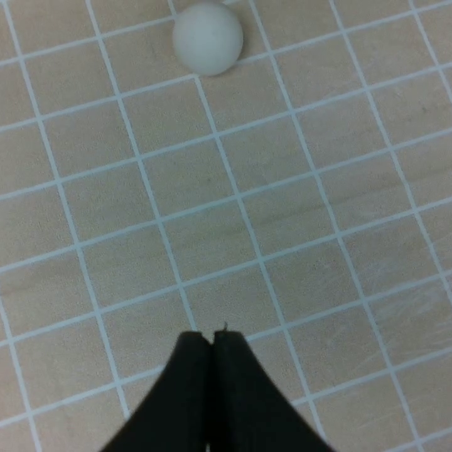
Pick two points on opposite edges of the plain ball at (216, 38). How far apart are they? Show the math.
Actual span ≈ 3.9 cm
Edges: (172, 38), (242, 38)
Span in pixels = 242 - 172 = 70 px
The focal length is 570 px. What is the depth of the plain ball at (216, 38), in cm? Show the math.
Distance from the camera = focal length * actual span / span in pixels = 570 * 3.9 / 70 = 31.8 cm
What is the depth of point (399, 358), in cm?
31.2
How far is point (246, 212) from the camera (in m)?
0.32
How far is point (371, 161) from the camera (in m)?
0.33
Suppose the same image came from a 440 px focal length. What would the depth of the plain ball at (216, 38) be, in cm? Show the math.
Distance from the camera = focal length * actual span / span in pixels = 440 * 3.9 / 70 = 24.5 cm
